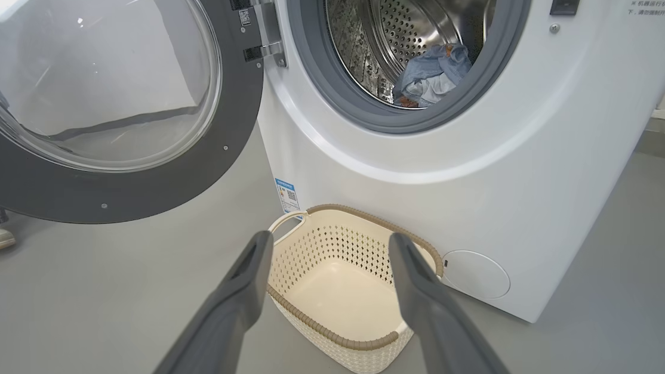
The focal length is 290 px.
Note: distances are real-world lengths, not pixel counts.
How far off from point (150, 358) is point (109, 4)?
1.742 feet

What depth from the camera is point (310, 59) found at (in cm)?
47.2

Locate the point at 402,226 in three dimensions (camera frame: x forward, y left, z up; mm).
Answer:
(510, -119, -68)

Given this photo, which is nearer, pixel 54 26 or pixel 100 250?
pixel 54 26

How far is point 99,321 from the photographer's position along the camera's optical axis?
558 millimetres

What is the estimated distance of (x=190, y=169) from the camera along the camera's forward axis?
45.5 cm

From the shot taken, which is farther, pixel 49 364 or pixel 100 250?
pixel 100 250

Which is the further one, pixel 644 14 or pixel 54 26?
pixel 54 26

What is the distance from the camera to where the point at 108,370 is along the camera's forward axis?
47.1 centimetres

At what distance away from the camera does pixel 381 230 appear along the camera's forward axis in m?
0.526

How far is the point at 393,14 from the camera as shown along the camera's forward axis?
2.179 ft

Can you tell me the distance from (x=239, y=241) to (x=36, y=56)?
512 mm

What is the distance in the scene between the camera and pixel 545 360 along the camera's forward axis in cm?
42.8

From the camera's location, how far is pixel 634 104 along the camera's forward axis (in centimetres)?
25.6

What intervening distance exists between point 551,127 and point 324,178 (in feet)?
1.189

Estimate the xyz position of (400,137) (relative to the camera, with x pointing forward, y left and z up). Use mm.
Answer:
(445, -100, 74)

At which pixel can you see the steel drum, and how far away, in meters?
(411,25), 0.658 meters

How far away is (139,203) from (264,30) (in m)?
0.327
